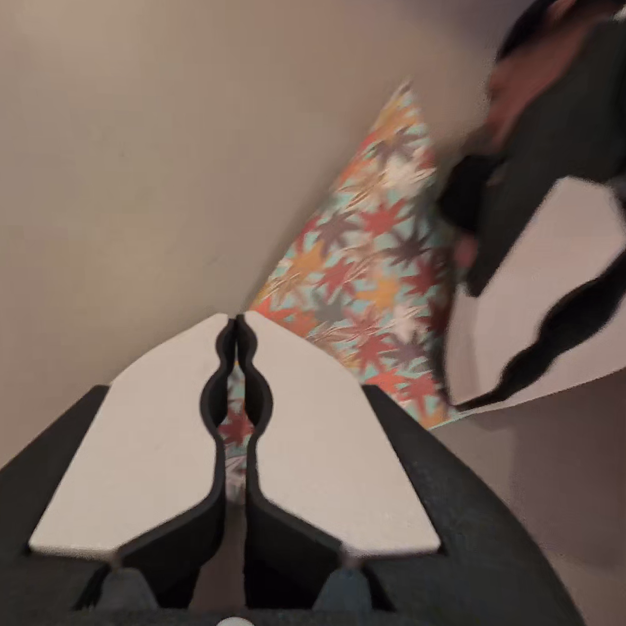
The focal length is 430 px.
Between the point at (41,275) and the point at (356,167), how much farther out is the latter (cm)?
3cm
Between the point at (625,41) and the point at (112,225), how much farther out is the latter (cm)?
6cm
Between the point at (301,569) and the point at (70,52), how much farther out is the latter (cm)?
12cm
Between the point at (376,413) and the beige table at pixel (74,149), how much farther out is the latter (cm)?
9cm
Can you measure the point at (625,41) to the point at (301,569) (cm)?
13cm
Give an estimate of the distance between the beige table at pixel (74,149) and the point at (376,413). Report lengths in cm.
17cm
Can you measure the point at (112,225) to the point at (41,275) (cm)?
4cm
